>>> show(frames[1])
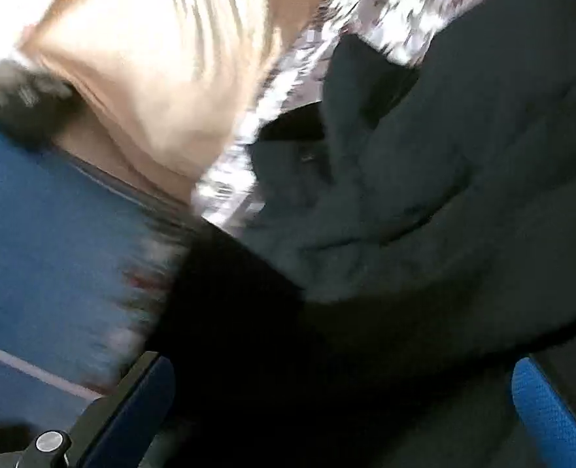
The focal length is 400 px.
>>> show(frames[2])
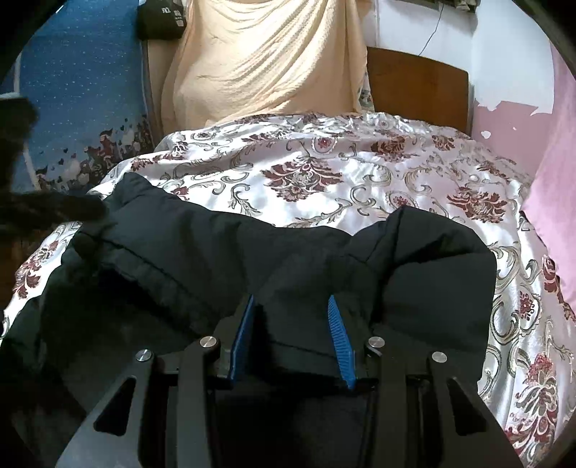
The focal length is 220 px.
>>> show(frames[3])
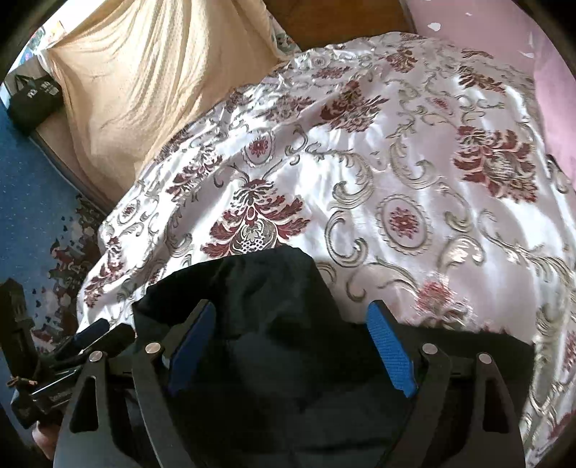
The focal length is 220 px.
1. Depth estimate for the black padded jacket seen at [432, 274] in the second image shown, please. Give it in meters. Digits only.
0.135
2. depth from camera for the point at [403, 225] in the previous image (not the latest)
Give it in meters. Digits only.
0.162
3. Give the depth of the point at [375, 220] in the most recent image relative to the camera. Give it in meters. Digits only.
0.239
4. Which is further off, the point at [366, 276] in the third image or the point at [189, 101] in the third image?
point at [189, 101] in the third image
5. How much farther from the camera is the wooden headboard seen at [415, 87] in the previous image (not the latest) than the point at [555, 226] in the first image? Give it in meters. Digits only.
0.827
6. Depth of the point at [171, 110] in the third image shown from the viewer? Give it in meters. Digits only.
0.684
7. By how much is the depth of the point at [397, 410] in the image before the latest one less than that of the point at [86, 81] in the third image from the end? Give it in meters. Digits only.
1.450
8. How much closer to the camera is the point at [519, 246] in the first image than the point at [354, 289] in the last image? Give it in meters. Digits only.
0.053
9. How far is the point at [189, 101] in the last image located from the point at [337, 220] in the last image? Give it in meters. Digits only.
0.774
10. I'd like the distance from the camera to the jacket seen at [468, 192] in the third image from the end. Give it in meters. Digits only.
0.202
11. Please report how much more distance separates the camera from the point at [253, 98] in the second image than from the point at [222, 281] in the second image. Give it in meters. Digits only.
0.781
